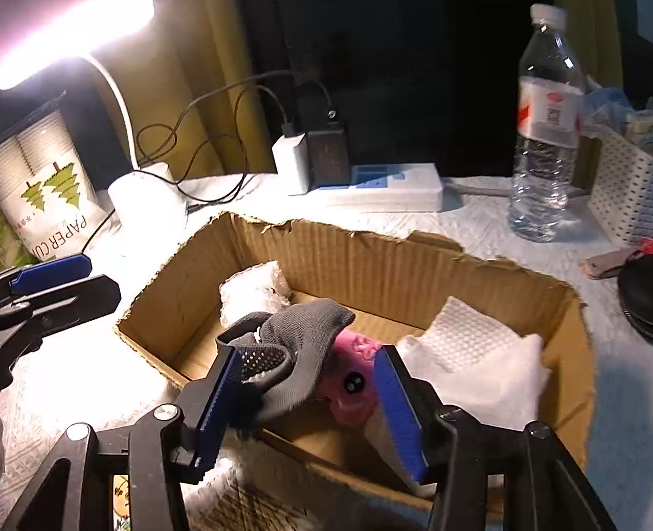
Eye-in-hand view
Let me know the depth of the bottle seen at (547, 124). Report lengths in centimeters. Digits only.
19.2
For this image, determine the depth of the crumpled plastic wrap seen at (251, 513). Report lengths in centimeters. Digits only.
10.7
i need the depth for the point at (187, 154)
Report lengths in centimeters. Digits only.
48.9
Does the gap between the lens and the box seen at (414, 262) exceed 40 centimetres? Reply YES or NO.
NO.
Along the viewing direction, how far away is the point at (249, 165) in centimeters? Digits only.
57.2
Depth to the pink toy seen at (353, 380), please. Report lengths in centimeters. Digits only.
16.5
